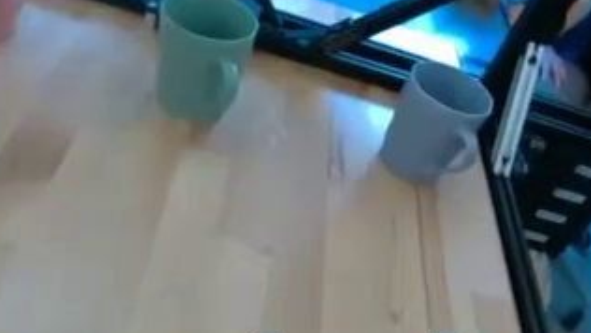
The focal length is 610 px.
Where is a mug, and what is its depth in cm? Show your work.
Position in the image: (191, 21)
Endpoints: (160, 54), (248, 57)
Size in the image = √((248 - 160)² + (57 - 54)²) = 88 px
Real size ≈ 8.1 cm
Depth = focal length × real size / size in the image = 610 × 8.1 / 88 = 56.1 cm
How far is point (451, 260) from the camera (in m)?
0.58
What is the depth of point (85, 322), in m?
0.42
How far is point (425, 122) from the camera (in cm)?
58.8
